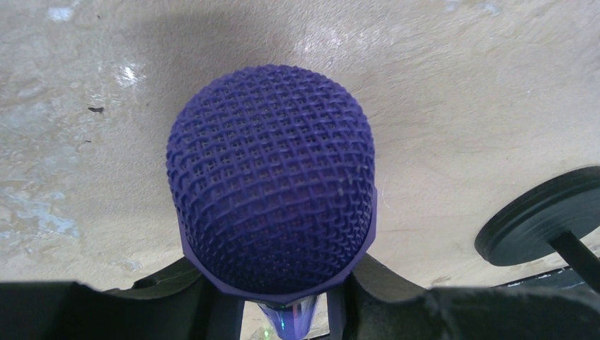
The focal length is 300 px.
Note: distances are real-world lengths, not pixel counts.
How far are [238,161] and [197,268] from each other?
3.5 centimetres

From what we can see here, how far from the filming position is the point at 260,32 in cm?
9.2

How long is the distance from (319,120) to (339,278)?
41 mm

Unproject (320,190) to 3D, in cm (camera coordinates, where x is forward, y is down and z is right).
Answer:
(6.5, 0.4, 0.3)

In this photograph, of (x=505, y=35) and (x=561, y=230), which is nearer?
(x=505, y=35)

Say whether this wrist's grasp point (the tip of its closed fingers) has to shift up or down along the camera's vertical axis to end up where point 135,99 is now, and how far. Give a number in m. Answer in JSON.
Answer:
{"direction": "up", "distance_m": 0.048}

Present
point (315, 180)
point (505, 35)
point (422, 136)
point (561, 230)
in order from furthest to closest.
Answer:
point (561, 230) → point (422, 136) → point (505, 35) → point (315, 180)

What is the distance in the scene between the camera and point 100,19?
0.08 metres

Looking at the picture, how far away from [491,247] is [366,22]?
0.22 meters

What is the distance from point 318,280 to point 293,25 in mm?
74

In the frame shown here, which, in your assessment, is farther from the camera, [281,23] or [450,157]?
[450,157]

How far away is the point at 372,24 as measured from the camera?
0.10 m

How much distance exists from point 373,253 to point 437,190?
67 mm

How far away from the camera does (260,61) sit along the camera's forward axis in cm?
9.9

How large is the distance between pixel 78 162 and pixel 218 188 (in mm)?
76

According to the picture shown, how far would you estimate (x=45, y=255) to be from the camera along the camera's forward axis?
0.14 metres

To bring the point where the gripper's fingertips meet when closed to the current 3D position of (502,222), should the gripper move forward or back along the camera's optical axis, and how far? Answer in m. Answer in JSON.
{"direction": "forward", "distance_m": 0.072}

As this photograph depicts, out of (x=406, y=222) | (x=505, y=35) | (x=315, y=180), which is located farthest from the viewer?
(x=406, y=222)

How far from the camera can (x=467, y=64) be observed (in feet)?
0.39

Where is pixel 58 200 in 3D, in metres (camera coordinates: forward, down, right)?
(0.118, 0.011, -0.096)

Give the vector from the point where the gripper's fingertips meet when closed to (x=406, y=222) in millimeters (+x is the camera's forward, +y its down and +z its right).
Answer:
(49, 8, 74)

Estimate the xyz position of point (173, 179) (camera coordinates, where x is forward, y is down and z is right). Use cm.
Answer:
(7.1, 0.2, -3.1)

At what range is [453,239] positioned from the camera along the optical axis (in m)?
0.24

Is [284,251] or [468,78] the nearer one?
[284,251]

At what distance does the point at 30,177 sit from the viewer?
0.11 m

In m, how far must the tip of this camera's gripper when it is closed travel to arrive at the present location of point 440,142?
0.08

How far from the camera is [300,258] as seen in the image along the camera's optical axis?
6.8 cm
